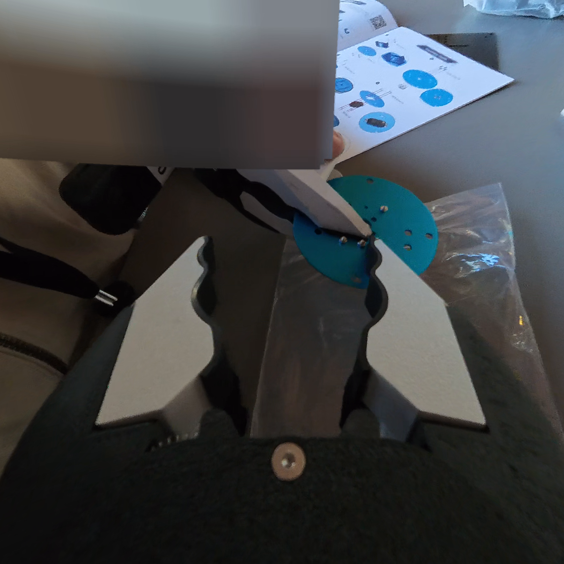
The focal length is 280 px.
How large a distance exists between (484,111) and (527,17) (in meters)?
0.243

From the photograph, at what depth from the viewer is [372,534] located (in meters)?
0.043

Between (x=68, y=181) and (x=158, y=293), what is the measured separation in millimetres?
126

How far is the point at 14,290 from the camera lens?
20.2 centimetres

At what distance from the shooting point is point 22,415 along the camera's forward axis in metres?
0.196

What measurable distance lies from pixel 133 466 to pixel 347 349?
163mm

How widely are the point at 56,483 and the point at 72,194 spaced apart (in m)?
0.161

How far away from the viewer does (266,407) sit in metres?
0.190

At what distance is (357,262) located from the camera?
146 millimetres

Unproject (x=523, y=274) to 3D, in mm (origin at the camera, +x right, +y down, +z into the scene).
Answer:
(179, -7, 200)

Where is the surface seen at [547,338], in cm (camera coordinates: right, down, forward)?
(17.3, 3.6, 17.8)

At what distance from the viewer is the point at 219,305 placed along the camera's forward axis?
9.15 inches

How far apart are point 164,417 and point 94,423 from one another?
1.4 cm

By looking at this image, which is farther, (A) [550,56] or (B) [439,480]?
(A) [550,56]

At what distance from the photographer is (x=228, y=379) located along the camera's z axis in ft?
0.662

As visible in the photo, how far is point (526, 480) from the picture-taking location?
0.051 metres

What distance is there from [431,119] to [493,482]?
0.354m

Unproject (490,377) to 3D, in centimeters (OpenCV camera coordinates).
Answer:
(5.0, 2.3, 6.7)

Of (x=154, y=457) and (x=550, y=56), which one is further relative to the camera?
(x=550, y=56)

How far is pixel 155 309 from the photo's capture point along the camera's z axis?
0.091m
